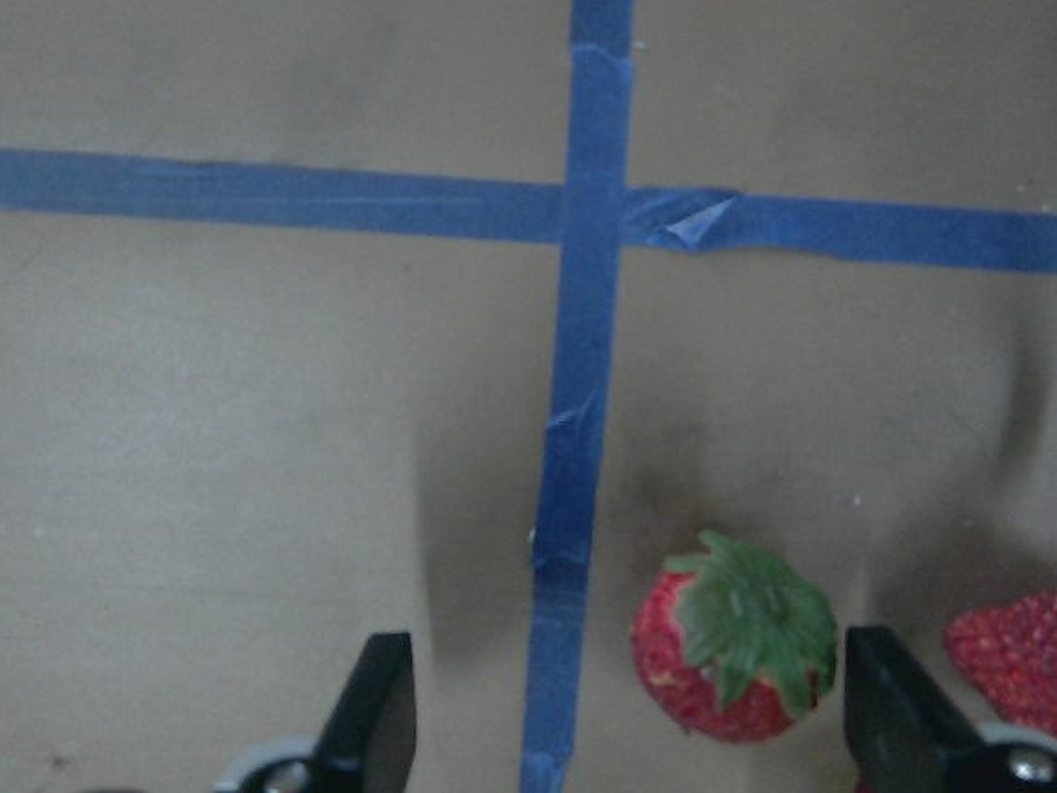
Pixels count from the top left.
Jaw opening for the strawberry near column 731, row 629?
Approx. 30 mm
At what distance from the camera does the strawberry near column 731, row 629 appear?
Approx. 133 mm
